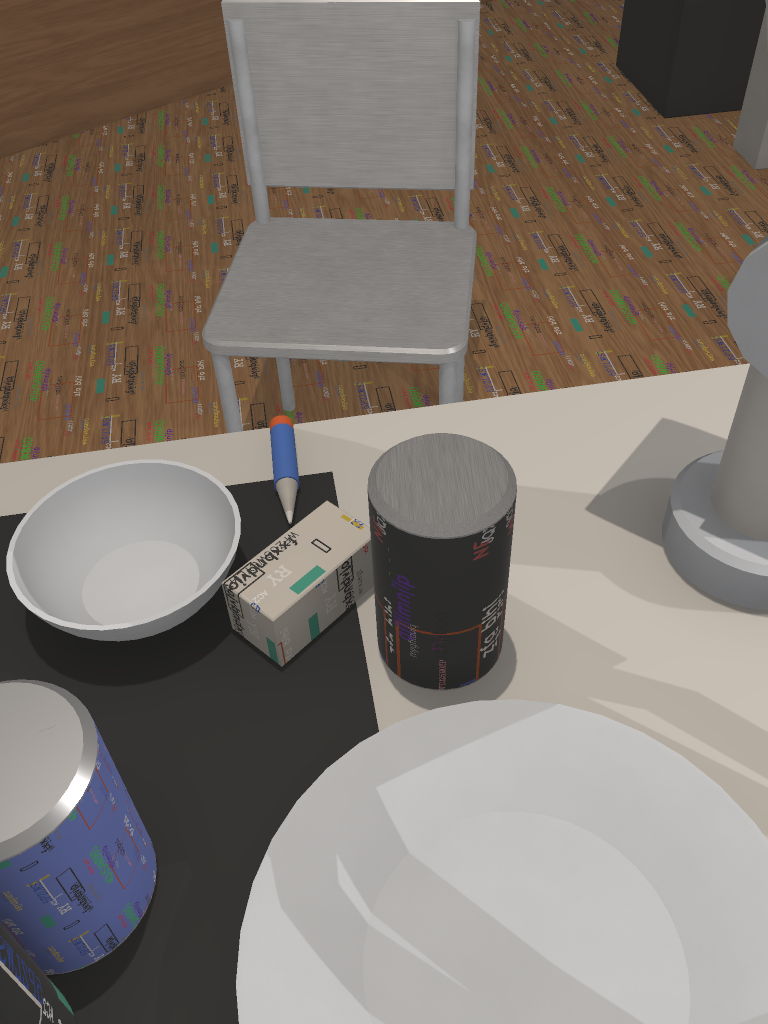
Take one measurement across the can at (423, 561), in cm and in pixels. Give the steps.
Real size ≈ 6.3 cm
Edges: (372, 561), (509, 561)
Size in the image = 509 - 372 = 137 px
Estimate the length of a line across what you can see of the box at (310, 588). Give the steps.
Real size ≈ 5.3 cm
Edges: (271, 544), (336, 617)
Size in the image = √((336 - 271)² + (617 - 544)²) = 98 px
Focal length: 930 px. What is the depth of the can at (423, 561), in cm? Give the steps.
Depth = focal length · real size / size in the image = 930 · 6.3 / 137 = 42.8 cm
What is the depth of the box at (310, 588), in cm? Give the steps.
Depth = focal length · real size / size in the image = 930 · 5.3 / 98 = 50.3 cm
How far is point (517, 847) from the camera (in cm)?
40.9
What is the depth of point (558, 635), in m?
0.496
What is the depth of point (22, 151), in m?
3.111
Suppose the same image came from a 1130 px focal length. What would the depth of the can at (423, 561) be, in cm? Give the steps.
Depth = focal length · real size / size in the image = 1130 · 6.3 / 137 = 52.0 cm
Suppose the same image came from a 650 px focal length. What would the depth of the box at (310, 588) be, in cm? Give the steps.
Depth = focal length · real size / size in the image = 650 · 5.3 / 98 = 35.2 cm
